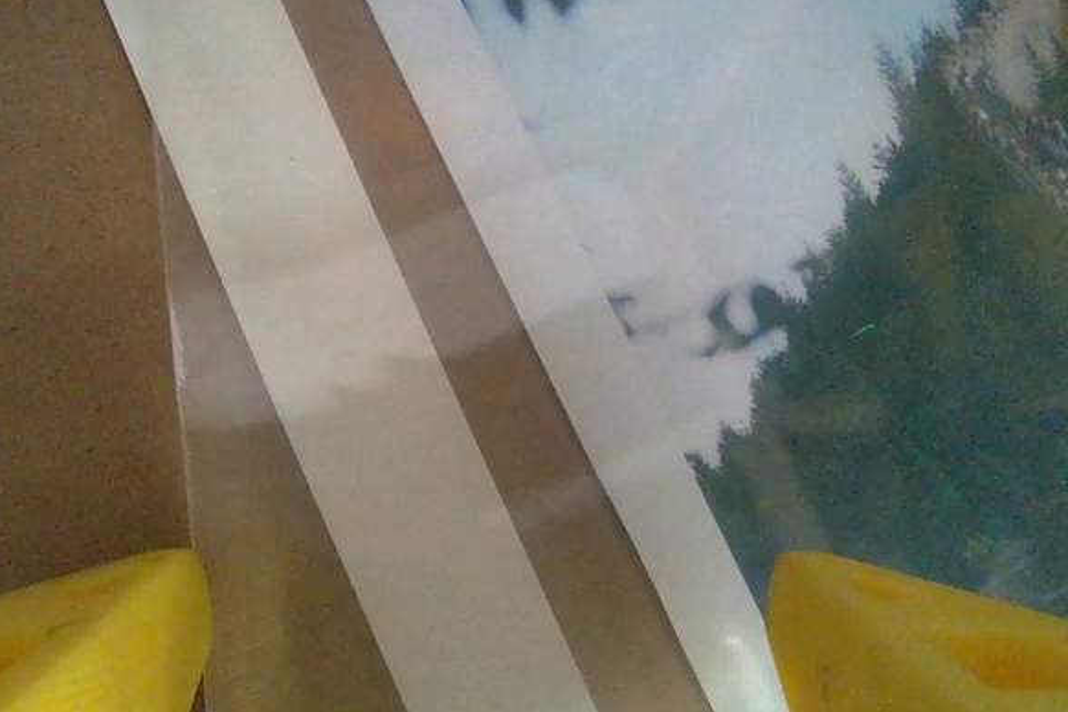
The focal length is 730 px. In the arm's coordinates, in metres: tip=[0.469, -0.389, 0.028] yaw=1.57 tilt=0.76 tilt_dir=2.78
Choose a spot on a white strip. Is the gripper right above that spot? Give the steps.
White strip: at (437, 566)
Going straight down, the gripper lands at: (457, 576)
Offset right in the image: about -0.003 m
Offset up in the image: about 0.001 m
Image right, in the arm's axes = (cos(yaw), sin(yaw)) = (cos(1.57), sin(1.57)) = (0.001, 1.000)
Image up, in the arm's axes = (-sin(yaw), cos(yaw)) = (-1.000, 0.001)
Move = offset right * image right + offset up * image up = -0.003 * (0.001, 1.000) + 0.001 * (-1.000, 0.001) = (-0.001, -0.003) m
Goal = tip + move = (0.469, -0.389) + (-0.001, -0.003) = (0.468, -0.392) m
Distance to move = sqrt((-0.001)^2 + (-0.003)^2) = 0.003 m
Lined up (within 0.02 m)? 0.003 < 0.02, so yes
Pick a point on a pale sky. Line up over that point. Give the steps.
Pale sky: at (694, 105)
Going straight down, the gripper lands at: (457, 576)
Offset right in the image: about 0.044 m
Offset up in the image: about 0.083 m
Image right, in the arm's axes = (cos(yaw), sin(yaw)) = (cos(1.57), sin(1.57)) = (0.001, 1.000)
Image up, in the arm's axes = (-sin(yaw), cos(yaw)) = (-1.000, 0.001)
Move = offset right * image right + offset up * image up = 0.044 * (0.001, 1.000) + 0.083 * (-1.000, 0.001) = (-0.083, 0.044) m
Goal = tip + move = (0.469, -0.389) + (-0.083, 0.044) = (0.386, -0.345) m
Distance to move = sqrt((-0.083)^2 + 0.044^2) = 0.094 m
Lined up to begin with (within 0.02 m)? 0.094 >= 0.02, so no
